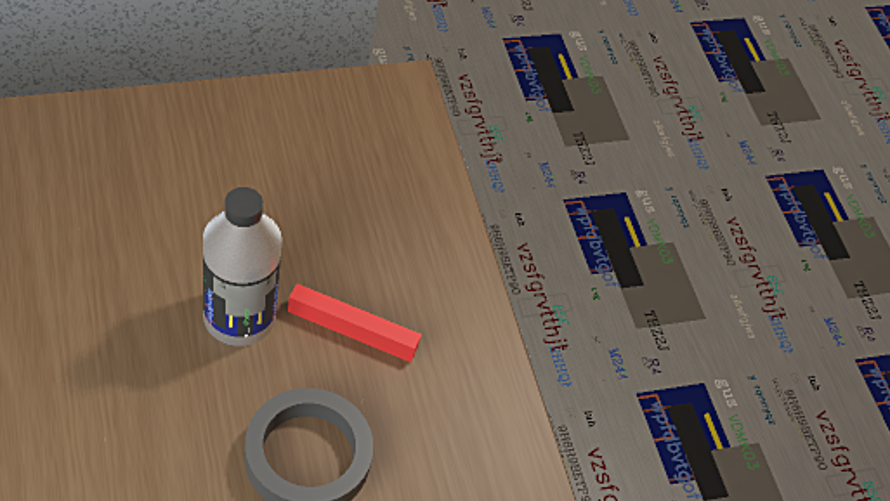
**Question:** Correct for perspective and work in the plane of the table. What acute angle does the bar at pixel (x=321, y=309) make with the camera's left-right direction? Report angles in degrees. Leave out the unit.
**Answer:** 21

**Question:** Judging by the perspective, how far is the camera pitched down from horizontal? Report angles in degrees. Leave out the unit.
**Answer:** 53

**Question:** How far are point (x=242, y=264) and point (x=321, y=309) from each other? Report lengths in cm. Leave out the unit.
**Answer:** 12.2

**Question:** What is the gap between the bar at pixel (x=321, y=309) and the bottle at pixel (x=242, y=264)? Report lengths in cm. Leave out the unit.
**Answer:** 1.1

